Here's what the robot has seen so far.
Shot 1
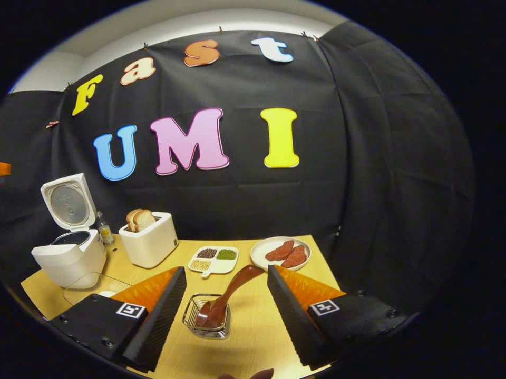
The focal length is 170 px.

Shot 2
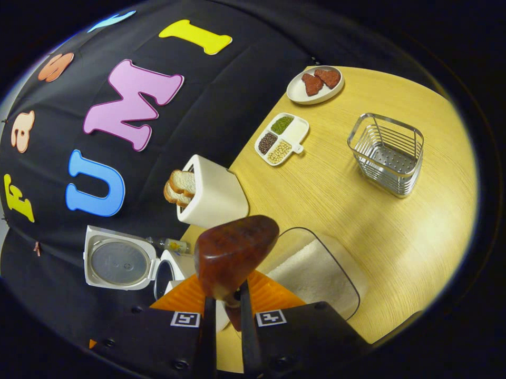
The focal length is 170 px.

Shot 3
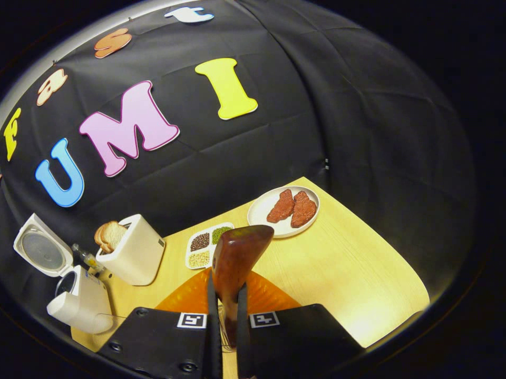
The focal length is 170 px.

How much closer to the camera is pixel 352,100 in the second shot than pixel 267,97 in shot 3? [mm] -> 277 mm
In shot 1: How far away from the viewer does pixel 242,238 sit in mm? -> around 805 mm
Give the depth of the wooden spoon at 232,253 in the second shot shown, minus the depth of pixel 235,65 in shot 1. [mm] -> -553 mm
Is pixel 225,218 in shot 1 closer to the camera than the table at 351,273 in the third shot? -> nope
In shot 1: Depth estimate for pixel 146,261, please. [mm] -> around 442 mm
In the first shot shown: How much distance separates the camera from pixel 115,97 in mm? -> around 579 mm
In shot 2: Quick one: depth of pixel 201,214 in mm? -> around 384 mm
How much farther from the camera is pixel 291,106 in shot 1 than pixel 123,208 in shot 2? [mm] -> 104 mm
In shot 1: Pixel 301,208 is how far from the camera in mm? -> around 800 mm
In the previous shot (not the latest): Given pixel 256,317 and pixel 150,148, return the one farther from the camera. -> pixel 150,148
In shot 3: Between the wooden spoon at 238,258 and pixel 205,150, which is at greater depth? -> pixel 205,150
